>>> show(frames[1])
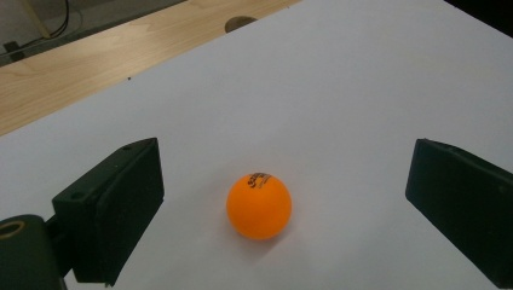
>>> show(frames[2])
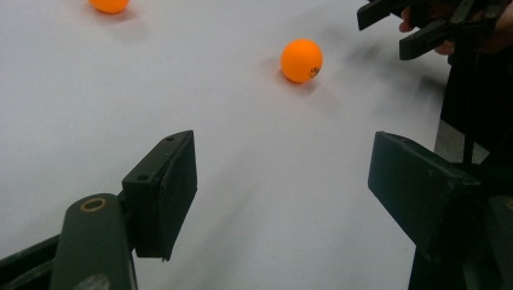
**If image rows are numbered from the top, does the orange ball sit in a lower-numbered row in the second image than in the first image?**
Yes

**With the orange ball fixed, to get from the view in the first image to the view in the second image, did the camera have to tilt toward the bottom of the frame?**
Yes

